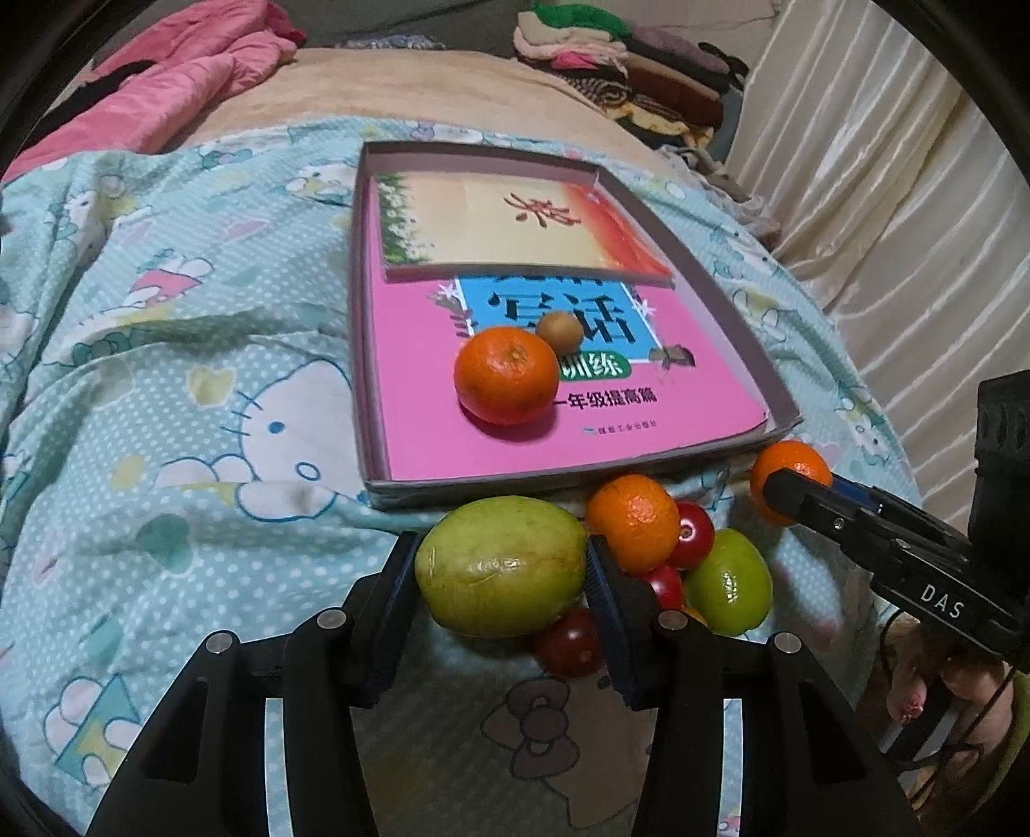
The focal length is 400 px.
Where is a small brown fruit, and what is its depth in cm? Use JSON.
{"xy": [563, 332], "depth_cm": 18.1}
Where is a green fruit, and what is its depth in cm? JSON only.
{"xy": [502, 564], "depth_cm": 9.3}
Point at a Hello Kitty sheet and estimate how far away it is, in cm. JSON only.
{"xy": [184, 495], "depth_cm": 9.6}
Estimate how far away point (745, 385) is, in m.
0.216
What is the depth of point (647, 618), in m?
0.078
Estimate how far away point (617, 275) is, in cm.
24.1
